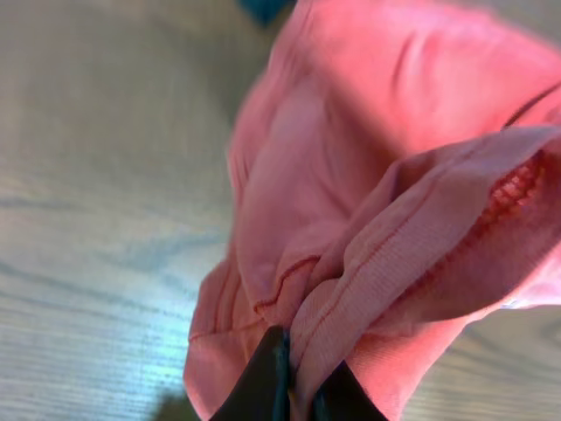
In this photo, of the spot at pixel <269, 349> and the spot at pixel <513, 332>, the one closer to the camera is the spot at pixel <269, 349>.
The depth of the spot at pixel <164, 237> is 13.3 inches.
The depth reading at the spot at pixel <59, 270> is 12.9 inches.
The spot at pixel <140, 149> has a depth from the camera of 13.6 inches.
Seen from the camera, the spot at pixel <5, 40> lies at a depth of 13.5 inches.
